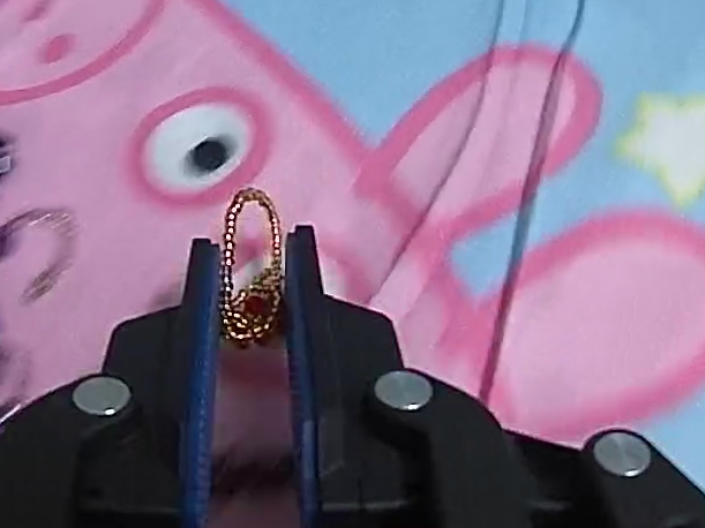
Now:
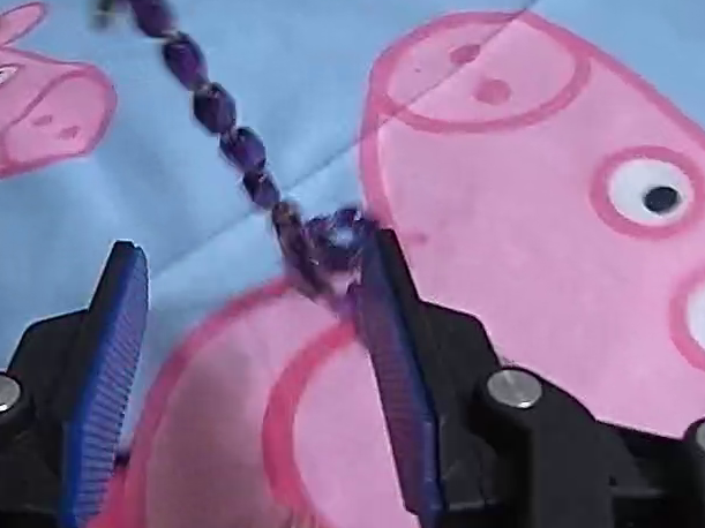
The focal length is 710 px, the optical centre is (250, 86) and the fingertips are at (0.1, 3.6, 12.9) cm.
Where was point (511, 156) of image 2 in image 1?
[56, 122]
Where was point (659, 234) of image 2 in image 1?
[194, 204]
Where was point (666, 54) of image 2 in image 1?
out of view
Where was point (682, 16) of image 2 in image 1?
out of view
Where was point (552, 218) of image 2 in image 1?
[78, 195]
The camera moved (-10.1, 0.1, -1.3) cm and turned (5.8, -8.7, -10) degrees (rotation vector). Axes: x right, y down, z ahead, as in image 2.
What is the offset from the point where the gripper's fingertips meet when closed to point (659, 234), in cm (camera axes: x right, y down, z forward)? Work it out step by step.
In image 1: (194, 204)
Lens distortion: too large to triangulate
Depth ≈ 16.1 cm
Right of the camera ≈ 10.7 cm
Down from the camera ≈ 3.9 cm
Offset = (right, down, depth) - fingertips = (10.7, 3.9, 16.1) - (0.1, 3.6, 12.9) = (10.6, 0.3, 3.2) cm
Is that point where the fingertips would close? no
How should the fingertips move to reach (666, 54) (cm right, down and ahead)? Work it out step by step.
In image 1: out of view, so can't triangulate
Depth ≈ 20.6 cm
Right of the camera ≈ 13.8 cm
Down from the camera ≈ -1.0 cm
Offset = (right, down, depth) - fingertips = (13.8, -1.0, 20.6) - (0.1, 3.6, 12.9) = (13.7, -4.6, 7.7) cm
Is that point where the fingertips would close? no
